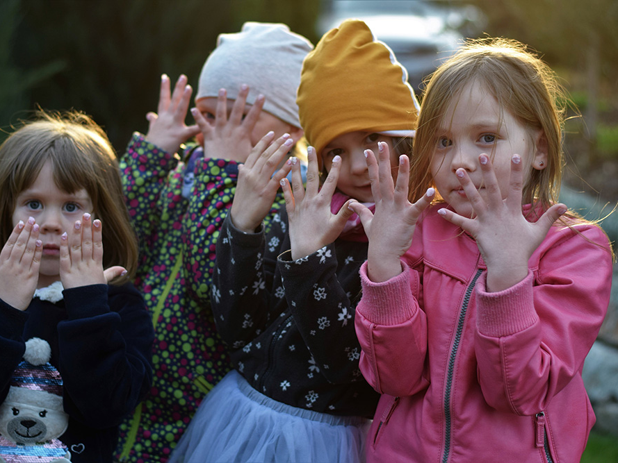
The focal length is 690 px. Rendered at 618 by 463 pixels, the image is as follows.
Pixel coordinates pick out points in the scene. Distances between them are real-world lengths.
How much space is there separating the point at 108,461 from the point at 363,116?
1292mm

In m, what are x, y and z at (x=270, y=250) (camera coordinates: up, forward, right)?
(-0.06, 2.20, -0.12)

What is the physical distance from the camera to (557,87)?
197cm

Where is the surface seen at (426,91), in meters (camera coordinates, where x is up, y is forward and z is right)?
(0.39, 1.89, 0.32)

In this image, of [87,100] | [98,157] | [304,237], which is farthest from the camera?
[87,100]

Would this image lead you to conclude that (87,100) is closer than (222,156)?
No

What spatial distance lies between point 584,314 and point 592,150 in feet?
18.6

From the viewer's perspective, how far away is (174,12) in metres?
4.15

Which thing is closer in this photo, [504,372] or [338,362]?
[504,372]

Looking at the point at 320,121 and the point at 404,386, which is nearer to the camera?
the point at 404,386

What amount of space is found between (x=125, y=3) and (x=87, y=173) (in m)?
2.27

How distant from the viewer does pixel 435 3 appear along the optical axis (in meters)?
11.5

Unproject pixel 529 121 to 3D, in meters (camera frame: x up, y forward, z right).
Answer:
(0.28, 1.76, 0.57)

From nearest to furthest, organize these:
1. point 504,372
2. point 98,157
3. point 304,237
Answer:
point 504,372, point 304,237, point 98,157

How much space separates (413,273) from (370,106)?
0.54 meters

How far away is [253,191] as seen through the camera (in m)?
2.01

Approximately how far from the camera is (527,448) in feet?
5.38

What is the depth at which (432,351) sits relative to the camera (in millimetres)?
1727

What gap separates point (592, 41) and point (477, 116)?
511cm

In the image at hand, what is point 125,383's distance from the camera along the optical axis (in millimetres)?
1930

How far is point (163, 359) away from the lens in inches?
91.2

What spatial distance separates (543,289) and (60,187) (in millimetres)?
1417

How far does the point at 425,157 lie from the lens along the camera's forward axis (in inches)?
72.9
